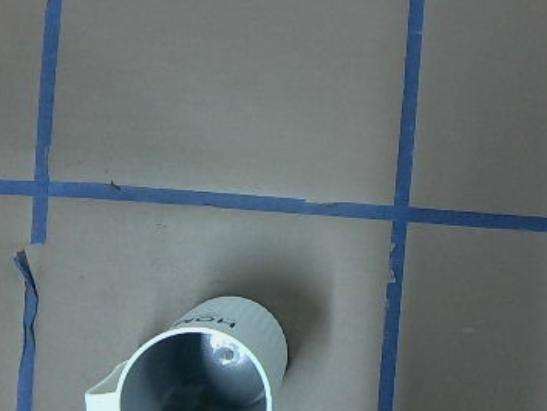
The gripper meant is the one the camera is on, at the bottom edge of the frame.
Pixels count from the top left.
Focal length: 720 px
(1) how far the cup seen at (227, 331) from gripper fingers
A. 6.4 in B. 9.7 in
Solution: B. 9.7 in
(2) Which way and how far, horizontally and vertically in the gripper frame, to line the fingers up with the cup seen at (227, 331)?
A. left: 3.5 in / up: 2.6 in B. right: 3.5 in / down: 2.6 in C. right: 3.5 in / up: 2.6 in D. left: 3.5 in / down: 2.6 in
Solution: D. left: 3.5 in / down: 2.6 in
